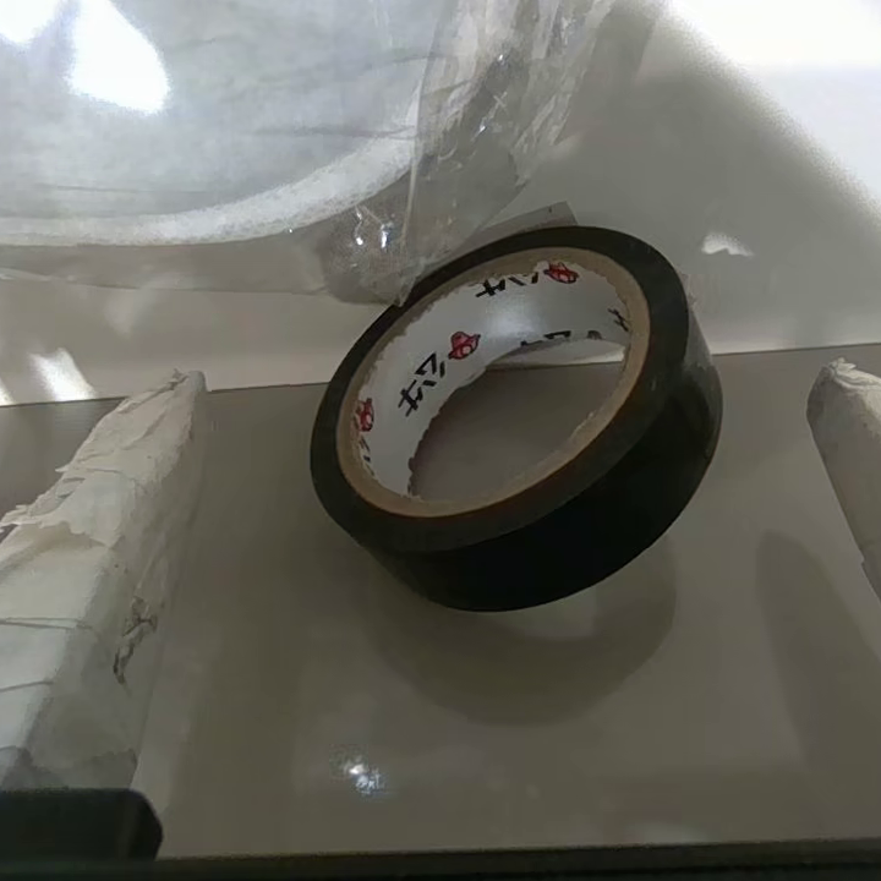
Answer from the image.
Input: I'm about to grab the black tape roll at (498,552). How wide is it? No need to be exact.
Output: About 6 centimeters
